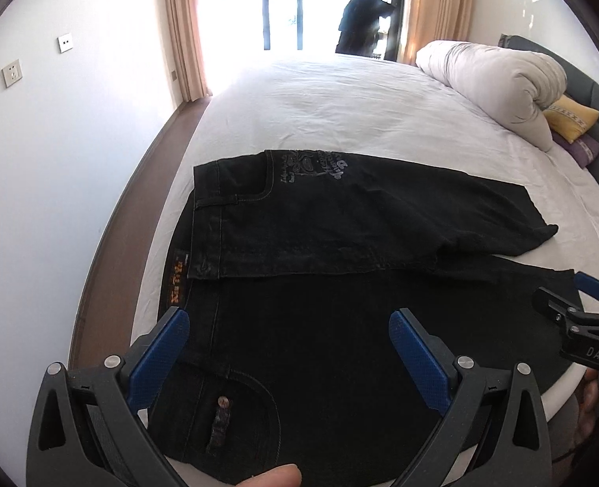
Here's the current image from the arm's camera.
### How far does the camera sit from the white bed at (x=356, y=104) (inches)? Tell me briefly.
Close to 21.9 inches.

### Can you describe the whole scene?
A bedroom is seen from just behind dark gripper jaws with blue pads, with dark trousers spread over a pale bed. A rolled-up duvet and some cushions are at the far right, and a bright window with tan curtains is at the back. A white wall with sockets runs along the left side, above a strip of brown floor.

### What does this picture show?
It shows a pair of black jeans lying on a bed with a white sheet, seen from a camera with gripper jaws in front of it.

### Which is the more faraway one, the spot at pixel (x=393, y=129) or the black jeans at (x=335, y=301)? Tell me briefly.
It would be the spot at pixel (x=393, y=129).

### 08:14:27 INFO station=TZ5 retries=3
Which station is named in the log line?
The station in the log line is TZ5.

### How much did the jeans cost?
The photo can't show what the jeans cost.

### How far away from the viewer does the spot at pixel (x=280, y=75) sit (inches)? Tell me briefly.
It's about 27.6 inches away.

